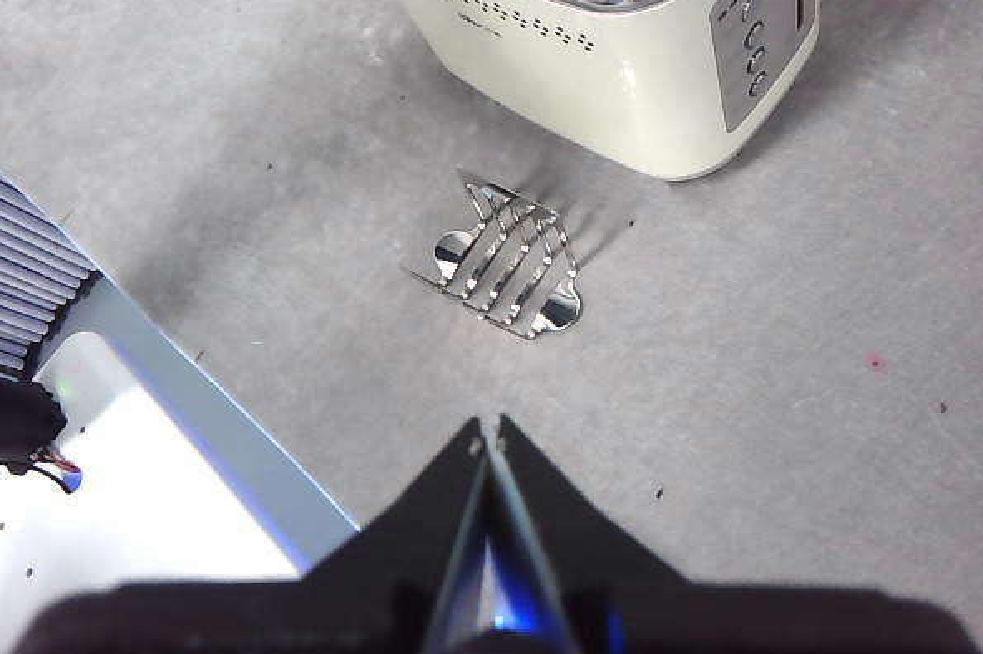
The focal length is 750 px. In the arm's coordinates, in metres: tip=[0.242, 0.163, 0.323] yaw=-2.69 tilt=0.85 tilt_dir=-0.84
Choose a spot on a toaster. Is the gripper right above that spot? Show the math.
Toaster: pixel (648, 27)
Where the gripper would land: (667, 590)
Offset right in the picture: about 0.028 m (measured parallel to the ground, though from here the point appears left of the landing spot)
Offset up in the picture: about 0.215 m
Picture right, in the arm's axes = (cos(yaw), sin(yaw)) = (cos(-2.69), sin(-2.69)) = (-0.900, -0.436)
Picture up, in the arm's axes = (-sin(yaw), cos(yaw)) = (0.436, -0.900)
Move = offset right * picture right + offset up * picture up = 0.028 * (-0.900, -0.436) + 0.215 * (0.436, -0.900) = (0.069, -0.206) m
Goal = tip + move = (0.242, 0.163) + (0.069, -0.206) = (0.311, -0.043) m
Length of the move = sqrt(0.069^2 + (-0.206)^2) = 0.217 m
Lined up (within 0.02 m)? 0.217 >= 0.02, so no
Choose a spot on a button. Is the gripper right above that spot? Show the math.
Button: pixel (754, 2)
Where the gripper would land: (667, 590)
Offset right in the picture: about 0.076 m
Offset up in the picture: about 0.243 m
Picture right, in the arm's axes = (cos(yaw), sin(yaw)) = (cos(-2.69), sin(-2.69)) = (-0.900, -0.436)
Picture up, in the arm's axes = (-sin(yaw), cos(yaw)) = (0.436, -0.900)
Move = offset right * picture right + offset up * picture up = 0.076 * (-0.900, -0.436) + 0.243 * (0.436, -0.900) = (0.038, -0.252) m
Goal = tip + move = (0.242, 0.163) + (0.038, -0.252) = (0.280, -0.089) m
Length of the move = sqrt(0.038^2 + (-0.252)^2) = 0.255 m
Lined up (within 0.02 m)? 0.255 >= 0.02, so no
